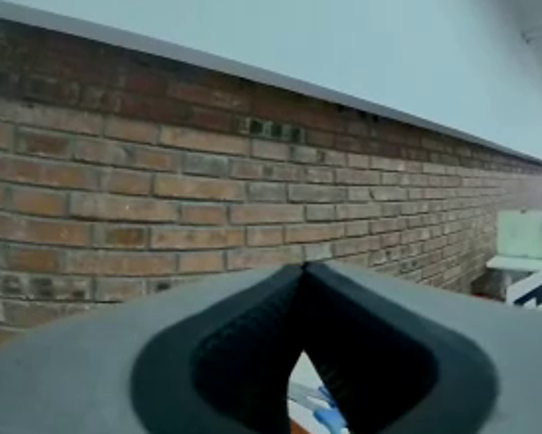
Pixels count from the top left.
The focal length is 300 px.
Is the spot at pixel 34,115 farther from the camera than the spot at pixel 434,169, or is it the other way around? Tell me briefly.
The spot at pixel 434,169 lies farther out.
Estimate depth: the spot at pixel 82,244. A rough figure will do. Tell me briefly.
Roughly 61 cm from the viewpoint.
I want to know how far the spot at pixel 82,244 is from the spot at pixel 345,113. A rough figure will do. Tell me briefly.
Roughly 86 cm in a straight line.
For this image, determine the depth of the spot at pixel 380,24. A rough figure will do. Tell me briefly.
Estimated at 85 cm.
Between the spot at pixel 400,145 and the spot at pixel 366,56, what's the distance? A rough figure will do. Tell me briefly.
That's roughly 47 cm.
